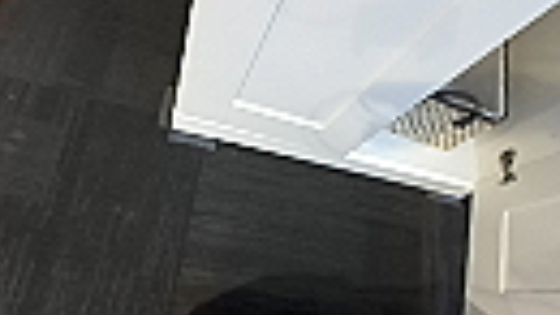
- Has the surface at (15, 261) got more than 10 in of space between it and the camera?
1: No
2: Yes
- 2
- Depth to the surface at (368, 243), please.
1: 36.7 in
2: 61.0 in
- 1
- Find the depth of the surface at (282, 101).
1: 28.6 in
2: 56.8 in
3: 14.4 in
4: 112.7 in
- 1
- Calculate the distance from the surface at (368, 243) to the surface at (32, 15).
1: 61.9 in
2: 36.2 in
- 2
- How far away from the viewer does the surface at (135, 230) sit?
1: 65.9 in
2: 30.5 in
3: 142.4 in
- 2
